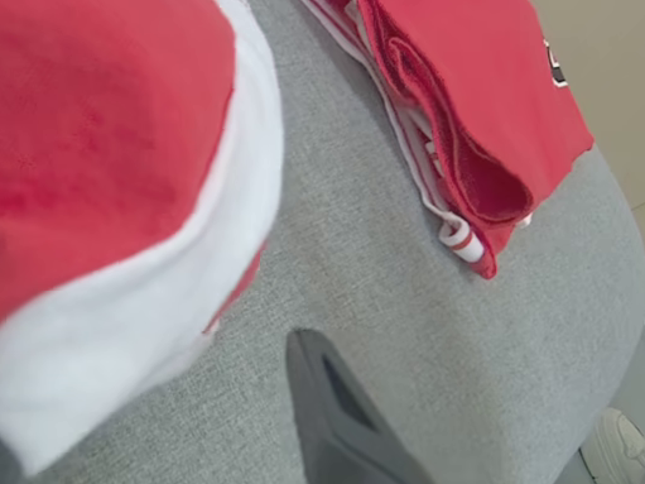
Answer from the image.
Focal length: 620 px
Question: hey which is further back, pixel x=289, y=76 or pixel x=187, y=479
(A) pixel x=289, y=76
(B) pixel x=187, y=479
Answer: A

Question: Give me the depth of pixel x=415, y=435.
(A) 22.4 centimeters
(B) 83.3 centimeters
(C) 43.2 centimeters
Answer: A

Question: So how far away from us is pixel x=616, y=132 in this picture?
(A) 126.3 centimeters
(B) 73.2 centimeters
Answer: A

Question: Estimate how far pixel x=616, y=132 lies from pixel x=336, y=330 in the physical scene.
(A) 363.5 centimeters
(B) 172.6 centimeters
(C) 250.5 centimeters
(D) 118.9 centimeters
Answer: D

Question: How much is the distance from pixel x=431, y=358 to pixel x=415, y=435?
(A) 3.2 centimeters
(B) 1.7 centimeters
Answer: A

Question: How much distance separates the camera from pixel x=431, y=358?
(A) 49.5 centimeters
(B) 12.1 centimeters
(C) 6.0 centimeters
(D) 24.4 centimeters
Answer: D

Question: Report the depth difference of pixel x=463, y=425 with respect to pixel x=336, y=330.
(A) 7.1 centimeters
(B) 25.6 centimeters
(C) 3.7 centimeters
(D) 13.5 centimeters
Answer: C

